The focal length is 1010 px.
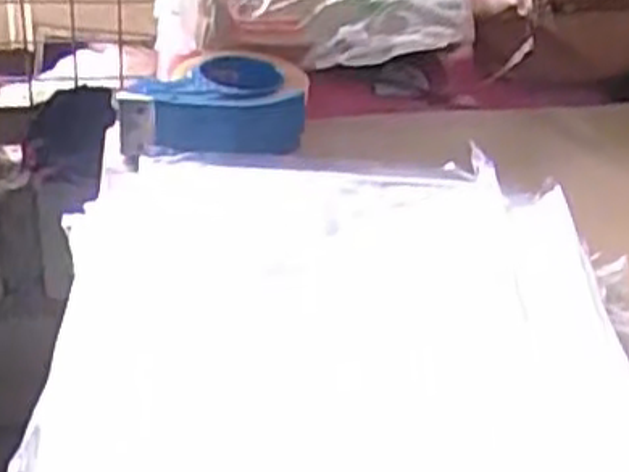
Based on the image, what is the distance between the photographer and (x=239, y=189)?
2.549 feet

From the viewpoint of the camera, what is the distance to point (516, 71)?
3.260ft

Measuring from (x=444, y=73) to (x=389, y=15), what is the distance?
152 mm

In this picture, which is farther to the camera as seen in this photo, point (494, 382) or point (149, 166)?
point (149, 166)

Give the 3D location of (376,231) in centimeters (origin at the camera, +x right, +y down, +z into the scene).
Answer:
(4.5, -0.4, 73.0)

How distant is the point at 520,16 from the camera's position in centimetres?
96.6

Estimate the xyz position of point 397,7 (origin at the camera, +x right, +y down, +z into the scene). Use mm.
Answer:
(77, -213, 933)

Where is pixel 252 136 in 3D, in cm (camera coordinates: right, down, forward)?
(-5.6, -9.1, 91.2)

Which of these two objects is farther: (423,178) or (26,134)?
(26,134)

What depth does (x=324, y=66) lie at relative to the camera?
36.92 inches

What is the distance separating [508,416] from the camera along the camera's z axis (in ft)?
2.119

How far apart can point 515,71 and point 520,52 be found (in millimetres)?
27

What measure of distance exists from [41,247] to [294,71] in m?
0.498

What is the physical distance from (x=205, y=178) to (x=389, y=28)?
0.278m

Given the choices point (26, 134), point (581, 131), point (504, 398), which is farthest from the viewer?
point (26, 134)

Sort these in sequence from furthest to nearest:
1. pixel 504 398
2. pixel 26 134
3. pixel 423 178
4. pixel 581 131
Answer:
pixel 26 134
pixel 581 131
pixel 423 178
pixel 504 398

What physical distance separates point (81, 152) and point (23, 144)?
3.16 inches

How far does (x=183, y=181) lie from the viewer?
0.774m

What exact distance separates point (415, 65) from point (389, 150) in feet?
0.373

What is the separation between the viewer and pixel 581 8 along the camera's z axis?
3.105 ft

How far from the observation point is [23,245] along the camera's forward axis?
1253 mm

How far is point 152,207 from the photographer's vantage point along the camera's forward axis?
771 mm

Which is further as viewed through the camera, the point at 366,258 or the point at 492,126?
the point at 492,126
